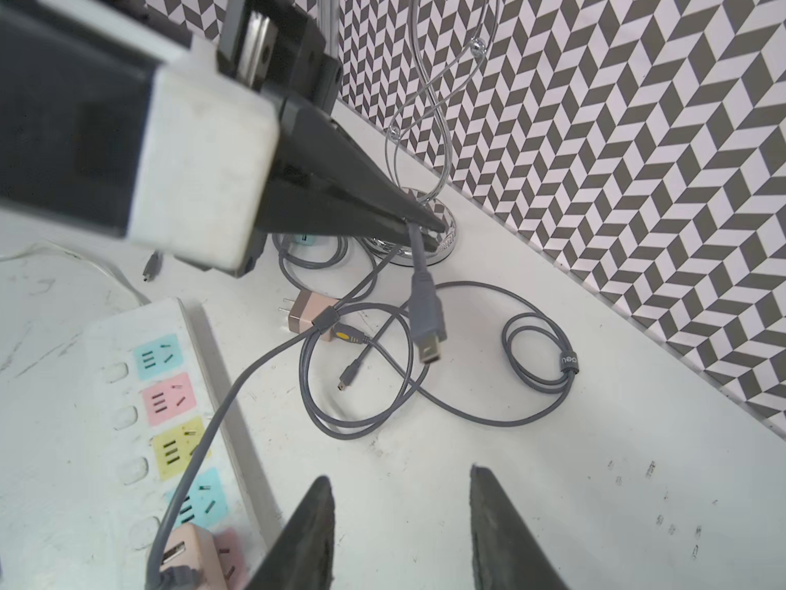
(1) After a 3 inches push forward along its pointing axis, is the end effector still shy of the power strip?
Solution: yes
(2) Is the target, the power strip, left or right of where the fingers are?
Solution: left
